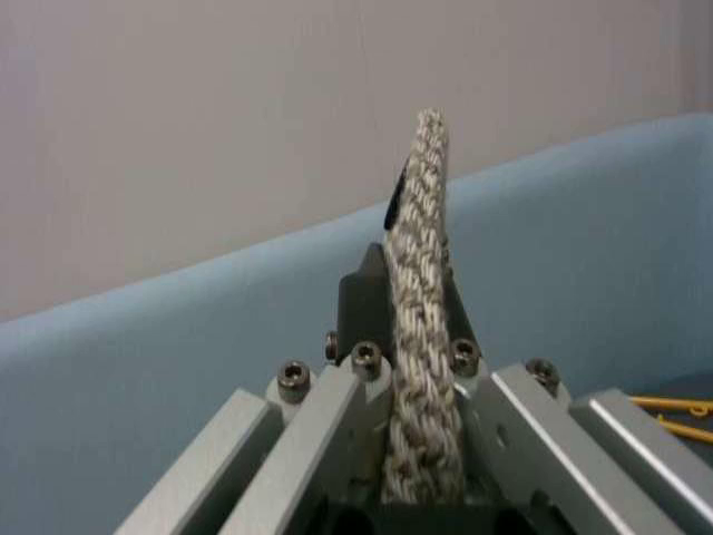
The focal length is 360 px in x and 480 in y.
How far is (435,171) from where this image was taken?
0.139 metres

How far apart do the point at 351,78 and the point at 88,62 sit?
457 millimetres

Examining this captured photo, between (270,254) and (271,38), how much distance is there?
308 millimetres

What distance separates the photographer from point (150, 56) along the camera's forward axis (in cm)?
62.5

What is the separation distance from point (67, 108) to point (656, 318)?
44.19 inches

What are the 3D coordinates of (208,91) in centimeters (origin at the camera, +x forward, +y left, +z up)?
(65.0, 26.1, 24.2)

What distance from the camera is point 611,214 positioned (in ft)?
2.150

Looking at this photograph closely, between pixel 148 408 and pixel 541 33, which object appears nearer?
pixel 148 408

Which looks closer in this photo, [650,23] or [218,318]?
[218,318]

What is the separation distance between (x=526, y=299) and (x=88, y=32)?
83.4cm

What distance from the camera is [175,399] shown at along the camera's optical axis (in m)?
0.568

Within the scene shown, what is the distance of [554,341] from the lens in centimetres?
66.5

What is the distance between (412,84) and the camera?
0.719m

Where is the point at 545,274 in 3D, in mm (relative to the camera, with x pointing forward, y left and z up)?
(648, -348, -6)

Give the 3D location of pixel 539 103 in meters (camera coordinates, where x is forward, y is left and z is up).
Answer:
(0.764, -0.400, 0.267)

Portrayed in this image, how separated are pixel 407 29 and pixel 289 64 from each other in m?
0.237

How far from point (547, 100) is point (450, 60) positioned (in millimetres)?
228

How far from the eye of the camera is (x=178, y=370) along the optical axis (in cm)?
56.5

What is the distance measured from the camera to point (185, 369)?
0.566 meters

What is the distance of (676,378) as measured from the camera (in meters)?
0.673
